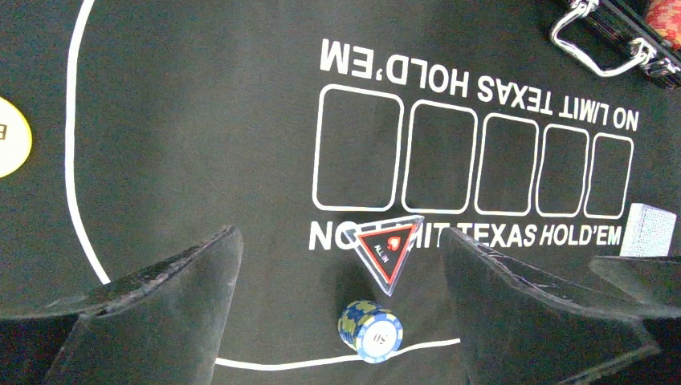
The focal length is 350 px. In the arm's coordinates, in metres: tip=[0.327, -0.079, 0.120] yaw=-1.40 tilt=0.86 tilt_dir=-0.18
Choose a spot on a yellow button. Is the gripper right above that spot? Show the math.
Yellow button: pixel (11, 136)
Going straight down, the gripper lands at: (283, 205)
Gap right in the image ≈ -0.151 m
Gap up in the image ≈ 0.046 m
Image right, in the arm's axes = (cos(yaw), sin(yaw)) = (cos(-1.40), sin(-1.40)) = (0.170, -0.985)
Image up, in the arm's axes = (-sin(yaw), cos(yaw)) = (0.985, 0.170)
Move = gap right × image right + gap up × image up = -0.151 × (0.170, -0.985) + 0.046 × (0.985, 0.170) = (0.020, 0.157) m
Goal = tip + move = (0.327, -0.079) + (0.020, 0.157) = (0.347, 0.078) m
Distance to move = √(0.020² + 0.157²) = 0.158 m
Lined up (within 0.02 m)? 0.158 ≥ 0.02, so no
